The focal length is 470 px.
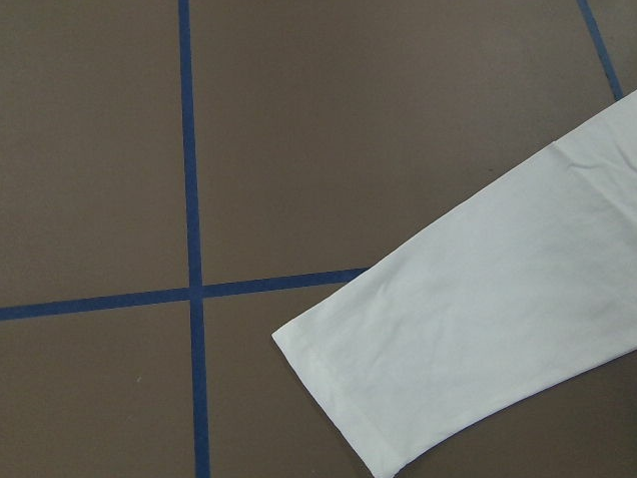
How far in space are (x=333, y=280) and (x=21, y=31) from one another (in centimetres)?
36.7

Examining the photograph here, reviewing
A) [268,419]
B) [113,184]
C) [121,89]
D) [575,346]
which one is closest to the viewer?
[268,419]

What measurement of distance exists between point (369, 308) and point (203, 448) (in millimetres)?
155

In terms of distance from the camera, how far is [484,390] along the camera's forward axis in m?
0.345

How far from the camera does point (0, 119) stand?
1.305 ft

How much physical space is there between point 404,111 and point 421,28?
9.6cm

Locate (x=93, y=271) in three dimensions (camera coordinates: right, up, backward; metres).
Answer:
(-0.174, -0.025, -0.360)

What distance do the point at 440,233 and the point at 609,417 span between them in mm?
184

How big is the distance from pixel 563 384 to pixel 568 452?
0.048 metres

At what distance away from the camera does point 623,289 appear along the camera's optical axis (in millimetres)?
375

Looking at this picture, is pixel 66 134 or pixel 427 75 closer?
pixel 66 134

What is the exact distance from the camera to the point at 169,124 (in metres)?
0.404

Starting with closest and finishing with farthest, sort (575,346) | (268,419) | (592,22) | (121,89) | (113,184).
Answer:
(268,419)
(575,346)
(113,184)
(121,89)
(592,22)

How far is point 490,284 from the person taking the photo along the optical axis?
371 mm

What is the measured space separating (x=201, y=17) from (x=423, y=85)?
0.716 feet

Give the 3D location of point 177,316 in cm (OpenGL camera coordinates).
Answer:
(-10.6, -5.8, -35.2)

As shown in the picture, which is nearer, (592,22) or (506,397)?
(506,397)

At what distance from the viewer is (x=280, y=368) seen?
0.344 m

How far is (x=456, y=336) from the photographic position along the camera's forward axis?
35.7 cm

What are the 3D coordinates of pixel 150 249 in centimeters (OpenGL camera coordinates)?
(-13.2, -0.8, -36.8)

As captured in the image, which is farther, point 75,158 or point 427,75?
point 427,75

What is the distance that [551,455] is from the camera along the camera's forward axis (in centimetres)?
33.3

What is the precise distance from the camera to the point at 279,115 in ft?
1.351
